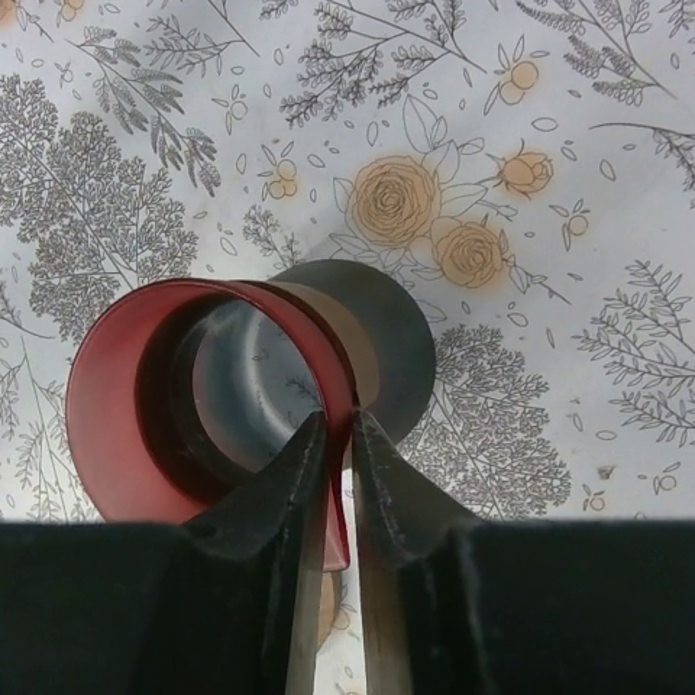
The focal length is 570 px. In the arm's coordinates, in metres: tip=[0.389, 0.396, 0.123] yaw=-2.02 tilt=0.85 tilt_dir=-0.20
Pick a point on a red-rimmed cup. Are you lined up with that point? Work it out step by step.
Red-rimmed cup: pixel (151, 455)
Going straight down, the gripper lands at: (337, 427)
Error right in the picture ≈ -0.057 m
Error up in the picture ≈ -0.011 m
Picture right, in the arm's axes = (cos(yaw), sin(yaw)) = (cos(-2.02), sin(-2.02)) = (-0.434, -0.901)
Picture up, in the arm's axes = (-sin(yaw), cos(yaw)) = (0.901, -0.434)
Move = error right * picture right + error up * picture up = -0.057 * (-0.434, -0.901) + (-0.011) * (0.901, -0.434) = (0.015, 0.056) m
Goal = tip + move = (0.389, 0.396) + (0.015, 0.056) = (0.404, 0.452) m
Distance to move = sqrt(0.015^2 + 0.056^2) = 0.058 m
Lined up (within 0.02 m)? 0.058 >= 0.02, so no
